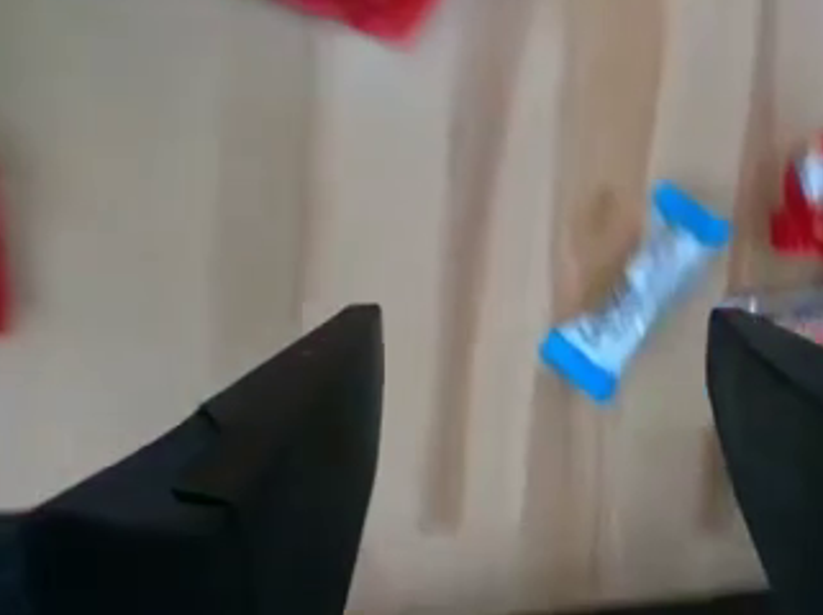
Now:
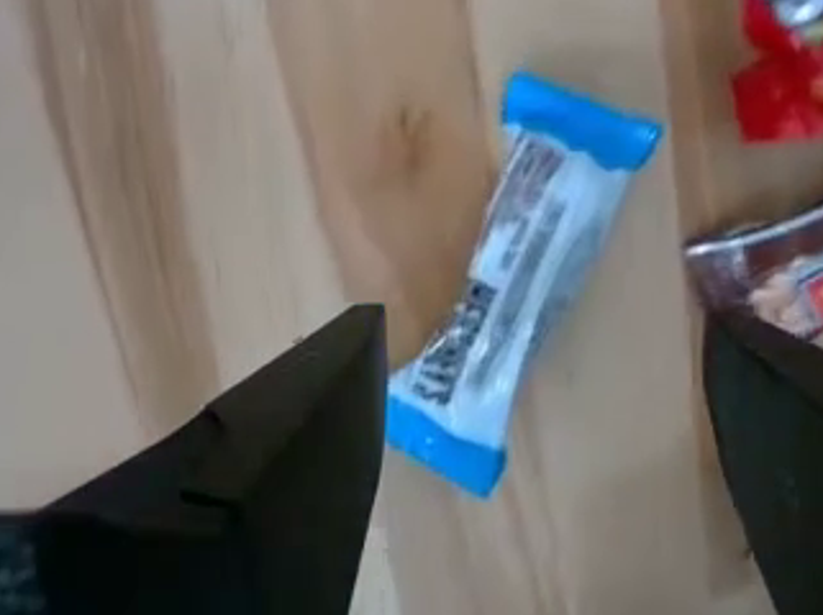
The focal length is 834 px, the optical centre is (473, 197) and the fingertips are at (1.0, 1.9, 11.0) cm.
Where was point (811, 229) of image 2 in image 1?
[796, 305]
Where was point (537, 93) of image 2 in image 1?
[671, 195]
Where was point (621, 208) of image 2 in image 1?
[705, 266]
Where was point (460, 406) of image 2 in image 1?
[602, 346]
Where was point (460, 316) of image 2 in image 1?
[613, 298]
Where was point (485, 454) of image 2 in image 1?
[607, 378]
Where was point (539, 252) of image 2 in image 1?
[659, 276]
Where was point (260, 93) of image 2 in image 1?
[543, 165]
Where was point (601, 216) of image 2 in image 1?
[694, 267]
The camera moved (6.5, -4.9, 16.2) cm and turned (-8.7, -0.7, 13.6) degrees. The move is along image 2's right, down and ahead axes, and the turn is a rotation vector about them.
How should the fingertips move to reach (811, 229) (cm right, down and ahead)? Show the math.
In image 1: (796, 305)
Lens distortion: small
With the camera's turn undone = (796, 305) rotated by (8.7, 0.7, -13.6) degrees = (809, 99)
Shift in y = 99 − 229 = -130 px
Pixels from centre = 99 − 197 = -98 px
Depth = (focal length × move down − pixels from centre × move ahead) / shift = (834 × (-4.9) − (-98) × 16.2) / (-130) = (-4086.6 − (-1587.6)) / (-130) = -2499 / (-130) = 19.2 cm
Right of the camera = (x − centre x) × depth / focal length = (811 − 473) × 19.2 / 834 = 7.8 cm
Down from the camera = (y − centre y) × depth / focal length = (229 − 197) × 19.2 / 834 = 0.7 cm
Offset = (right, down, depth) − fingertips = (7.8, 0.7, 19.2) − (1.0, 1.9, 11.0) = (6.8, -1.2, 8.2) cm
Is that point where the fingertips would close? no
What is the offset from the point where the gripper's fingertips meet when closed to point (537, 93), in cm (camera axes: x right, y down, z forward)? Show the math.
In image 1: (671, 195)
Lens distortion: small
With the camera's turn undone = (671, 195) rotated by (8.7, 0.7, -13.6) degrees = (664, 19)
Shift in x = 664 − 537 = 127 px
Pixels from centre = 664 − 473 = 191 px
Depth = (focal length × move right − pixels from centre × move ahead) / shift = (834 × 6.5 − 191 × 16.2) / 127 = (5421 − 3094.2) / 127 = 2326.8 / 127 = 18.3 cm
Right of the camera = (x − centre x) × depth / focal length = (537 − 473) × 18.3 / 834 = 1.4 cm
Down from the camera = (y − centre y) × depth / focal length = (93 − 197) × 18.3 / 834 = -2.3 cm
Offset = (right, down, depth) − fingertips = (1.4, -2.3, 18.3) − (1.0, 1.9, 11.0) = (0.4, -4.2, 7.3) cm
Is that point where the fingertips would close? no
